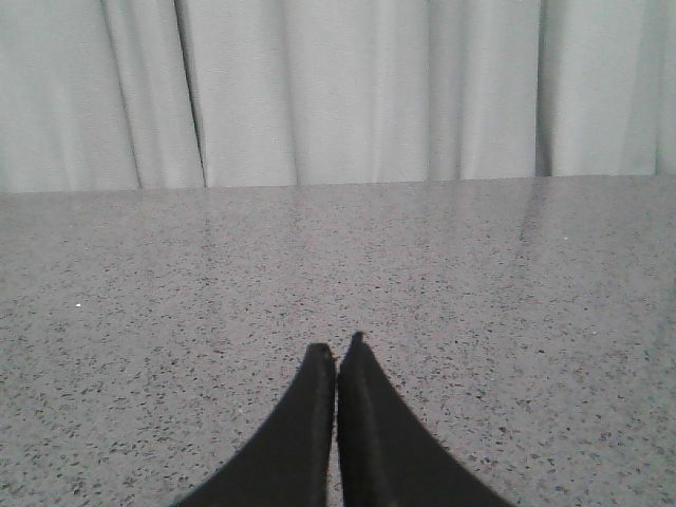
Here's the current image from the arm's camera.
Operator: Give me the depth of the spot at pixel (229,115). Measure in millimetres. Reply in plain English.
Robot: The spot at pixel (229,115) is at a depth of 577 millimetres.
Operator: Give me the range from the camera to the spot at pixel (233,467). Measure in millimetres. Reply in plain English.
Robot: From the viewpoint of this photo, the spot at pixel (233,467) is 69 millimetres away.
Operator: How far off is the spot at pixel (15,67) from whoever took this picture? Measure in millimetres. Reply in plain English.
Robot: Relative to the camera, the spot at pixel (15,67) sits at a depth of 543 millimetres.
Operator: What's the distance from my viewpoint to the spot at pixel (596,401)? Measure in millimetres. Reply in plain English.
Robot: In this image, the depth of the spot at pixel (596,401) is roughly 253 millimetres.
Operator: What is the direct line distance between the spot at pixel (522,141) and the spot at pixel (596,401)? Measure in millimetres. Reply in plain English.
Robot: The spot at pixel (522,141) and the spot at pixel (596,401) are 435 millimetres apart.
